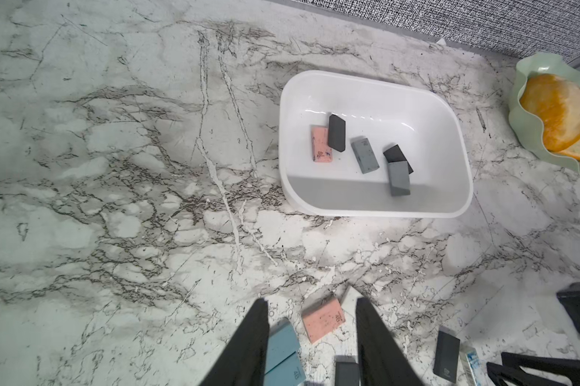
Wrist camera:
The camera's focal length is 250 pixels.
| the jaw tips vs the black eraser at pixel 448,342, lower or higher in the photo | higher |
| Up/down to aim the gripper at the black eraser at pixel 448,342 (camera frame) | down |
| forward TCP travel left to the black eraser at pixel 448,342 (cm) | 11.2 |
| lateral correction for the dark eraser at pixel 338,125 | right |
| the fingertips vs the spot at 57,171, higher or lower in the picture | lower |
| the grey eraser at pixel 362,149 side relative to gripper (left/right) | right |
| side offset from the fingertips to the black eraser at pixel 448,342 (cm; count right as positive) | 16.6 |
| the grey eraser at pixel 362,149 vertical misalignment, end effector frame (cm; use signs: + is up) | -4.2 |
